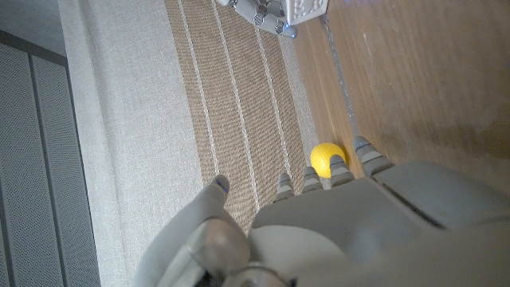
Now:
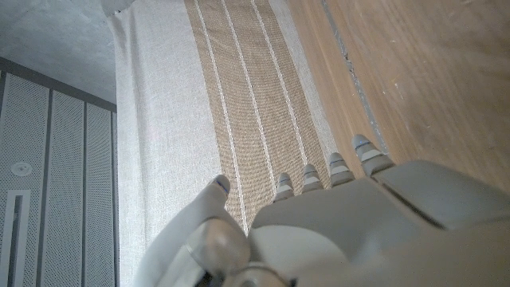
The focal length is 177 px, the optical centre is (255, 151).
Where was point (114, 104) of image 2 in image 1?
[69, 60]
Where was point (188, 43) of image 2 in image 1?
out of view
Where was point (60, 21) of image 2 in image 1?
out of view
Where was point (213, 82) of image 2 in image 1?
[182, 35]
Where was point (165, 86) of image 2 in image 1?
[125, 37]
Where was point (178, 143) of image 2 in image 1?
[146, 106]
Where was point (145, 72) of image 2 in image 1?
[98, 19]
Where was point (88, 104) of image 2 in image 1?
[34, 58]
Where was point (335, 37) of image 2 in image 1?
out of view
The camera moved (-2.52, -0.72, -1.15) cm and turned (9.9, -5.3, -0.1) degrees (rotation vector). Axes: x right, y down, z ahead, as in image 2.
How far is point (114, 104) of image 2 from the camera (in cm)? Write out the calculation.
Same point in image 1: (69, 60)
Lens distortion: small, but non-square pixels can throw off triangulation
Estimated depth ~ 140.0 cm
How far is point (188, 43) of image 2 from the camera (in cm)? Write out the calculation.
Same point in image 1: out of view, so can't triangulate
Estimated depth ~ 72.7 cm
